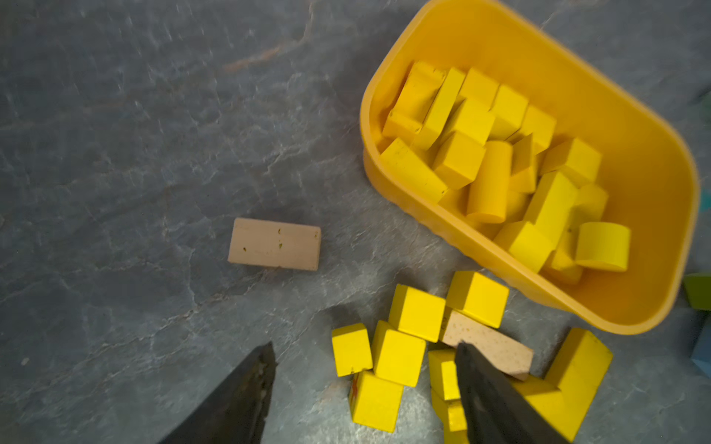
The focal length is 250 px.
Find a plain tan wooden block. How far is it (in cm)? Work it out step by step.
Position in the image: (267, 244)
Edge pixels: (231, 239), (319, 249)
Size in pixels = sqrt((319 - 231)^2 + (249 - 239)^2) = 89 px
Actual size ≈ 6.0 cm
Distance = focal length * actual size / size in pixels = 250 * 6.0 / 89 = 16.9 cm
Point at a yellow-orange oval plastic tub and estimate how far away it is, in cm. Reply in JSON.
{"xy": [465, 34], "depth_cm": 20.6}
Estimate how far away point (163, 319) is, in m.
0.18
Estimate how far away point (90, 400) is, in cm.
17.0
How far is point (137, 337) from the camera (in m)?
0.18
